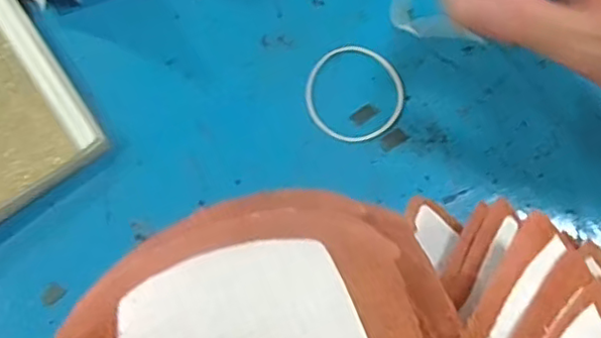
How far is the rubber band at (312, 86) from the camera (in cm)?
33.3
